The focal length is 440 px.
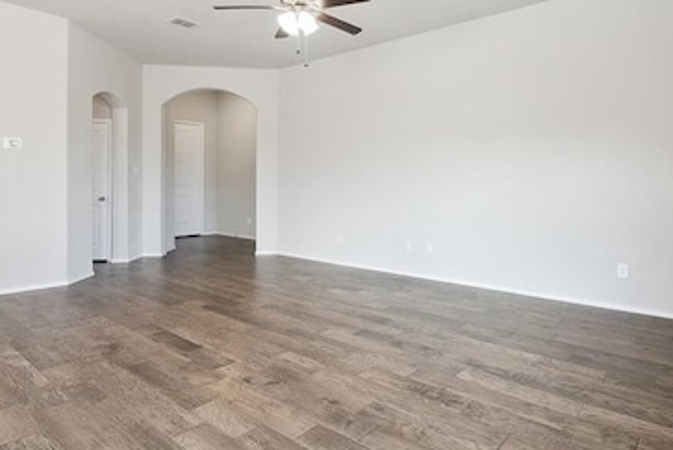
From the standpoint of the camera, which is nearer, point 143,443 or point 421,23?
point 143,443

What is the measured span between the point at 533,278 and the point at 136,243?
550 centimetres

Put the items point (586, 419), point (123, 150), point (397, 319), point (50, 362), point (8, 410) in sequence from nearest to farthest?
1. point (586, 419)
2. point (8, 410)
3. point (50, 362)
4. point (397, 319)
5. point (123, 150)

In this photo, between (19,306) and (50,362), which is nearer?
(50,362)

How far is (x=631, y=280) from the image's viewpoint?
351 centimetres

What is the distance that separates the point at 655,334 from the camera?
2.99m

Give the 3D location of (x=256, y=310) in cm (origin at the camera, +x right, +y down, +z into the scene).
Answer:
(-65, 74, 405)

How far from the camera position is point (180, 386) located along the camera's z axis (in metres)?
2.61

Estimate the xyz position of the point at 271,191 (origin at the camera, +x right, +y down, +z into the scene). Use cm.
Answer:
(-92, -54, 701)

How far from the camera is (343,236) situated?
20.0 ft

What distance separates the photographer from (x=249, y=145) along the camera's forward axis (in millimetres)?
8890

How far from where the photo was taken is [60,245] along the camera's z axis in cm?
523

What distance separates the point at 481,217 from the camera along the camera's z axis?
4549 mm

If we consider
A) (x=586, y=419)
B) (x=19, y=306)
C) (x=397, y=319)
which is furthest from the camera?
(x=19, y=306)

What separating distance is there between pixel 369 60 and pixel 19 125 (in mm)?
3845

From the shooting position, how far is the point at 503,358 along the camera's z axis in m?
2.77

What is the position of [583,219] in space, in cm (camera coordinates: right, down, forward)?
(231, -5, 376)

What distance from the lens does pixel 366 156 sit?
5.72 meters

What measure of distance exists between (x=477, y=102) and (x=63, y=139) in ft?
14.6

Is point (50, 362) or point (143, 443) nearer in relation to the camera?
point (143, 443)

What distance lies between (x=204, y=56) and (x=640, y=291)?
19.4 feet

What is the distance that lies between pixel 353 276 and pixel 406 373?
2.73m

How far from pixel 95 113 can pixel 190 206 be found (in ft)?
10.4
